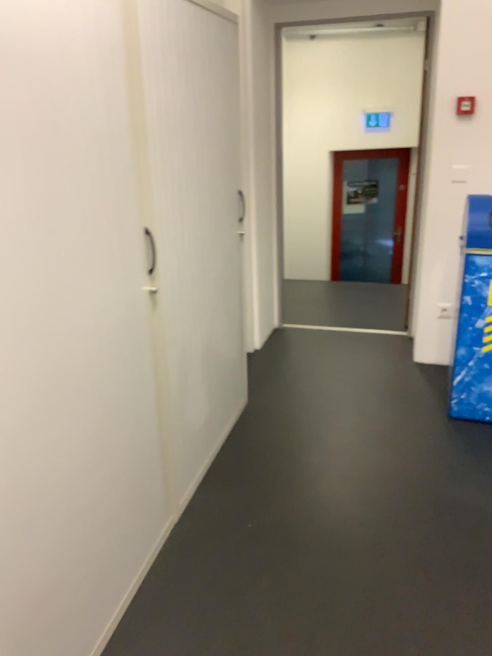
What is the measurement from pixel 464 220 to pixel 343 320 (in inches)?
55.5

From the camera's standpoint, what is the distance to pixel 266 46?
3.41 m

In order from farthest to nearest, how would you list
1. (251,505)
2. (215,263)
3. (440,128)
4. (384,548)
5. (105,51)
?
1. (440,128)
2. (215,263)
3. (251,505)
4. (384,548)
5. (105,51)

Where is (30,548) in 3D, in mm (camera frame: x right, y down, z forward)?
(-494, 524, 1272)

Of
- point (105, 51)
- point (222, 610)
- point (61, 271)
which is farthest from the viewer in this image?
point (222, 610)

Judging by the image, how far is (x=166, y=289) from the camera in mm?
1960

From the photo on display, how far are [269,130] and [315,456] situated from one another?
6.82 ft

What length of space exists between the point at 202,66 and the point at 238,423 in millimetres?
1682

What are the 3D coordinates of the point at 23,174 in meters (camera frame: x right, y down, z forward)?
(-0.46, -0.30, 1.13)

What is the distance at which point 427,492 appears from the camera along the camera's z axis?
7.43ft

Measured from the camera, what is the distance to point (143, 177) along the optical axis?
66.2 inches

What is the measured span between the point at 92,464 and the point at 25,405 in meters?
0.37

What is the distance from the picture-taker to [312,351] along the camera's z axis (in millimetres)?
3713

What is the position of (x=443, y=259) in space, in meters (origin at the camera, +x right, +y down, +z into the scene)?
(1.14, -0.36, 3.18)

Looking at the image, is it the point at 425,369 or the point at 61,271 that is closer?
the point at 61,271

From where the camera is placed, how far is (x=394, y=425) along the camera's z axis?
9.09 ft

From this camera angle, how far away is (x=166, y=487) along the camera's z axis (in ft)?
6.82

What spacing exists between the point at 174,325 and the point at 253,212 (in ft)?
5.44

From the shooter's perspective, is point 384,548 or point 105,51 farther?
point 384,548

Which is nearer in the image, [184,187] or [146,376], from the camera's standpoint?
[146,376]

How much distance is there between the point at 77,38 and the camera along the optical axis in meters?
1.32

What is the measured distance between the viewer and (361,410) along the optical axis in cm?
293

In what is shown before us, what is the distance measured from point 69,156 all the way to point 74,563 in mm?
1043
